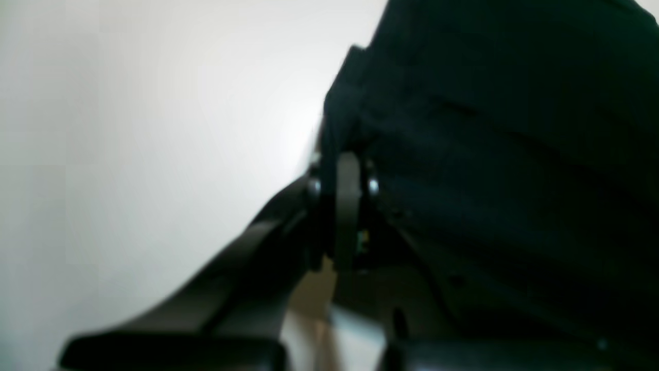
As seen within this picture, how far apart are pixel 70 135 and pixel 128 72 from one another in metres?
0.050

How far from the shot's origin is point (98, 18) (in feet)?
0.592

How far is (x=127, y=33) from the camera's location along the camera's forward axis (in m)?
0.180

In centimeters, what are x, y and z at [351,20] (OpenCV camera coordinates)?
(1.2, -12.2, 20.3)

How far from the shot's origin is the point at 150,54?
177mm

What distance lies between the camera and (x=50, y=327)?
0.138 m

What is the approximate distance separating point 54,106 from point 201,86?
0.084 m

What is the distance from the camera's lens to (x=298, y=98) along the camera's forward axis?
182mm

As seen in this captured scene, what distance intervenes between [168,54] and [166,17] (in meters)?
0.031

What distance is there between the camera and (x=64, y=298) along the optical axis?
14.1 cm

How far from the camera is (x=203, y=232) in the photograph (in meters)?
0.156

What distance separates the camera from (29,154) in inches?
6.07

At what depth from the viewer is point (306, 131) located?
6.98 inches

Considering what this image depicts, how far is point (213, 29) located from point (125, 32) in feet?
0.182

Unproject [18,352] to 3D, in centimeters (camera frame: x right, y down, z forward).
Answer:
(-15.7, 8.1, 13.4)

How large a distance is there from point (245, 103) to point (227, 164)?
41 mm

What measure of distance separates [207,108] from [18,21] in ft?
0.447

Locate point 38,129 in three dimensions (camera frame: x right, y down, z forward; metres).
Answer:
(-0.171, -0.034, 0.158)
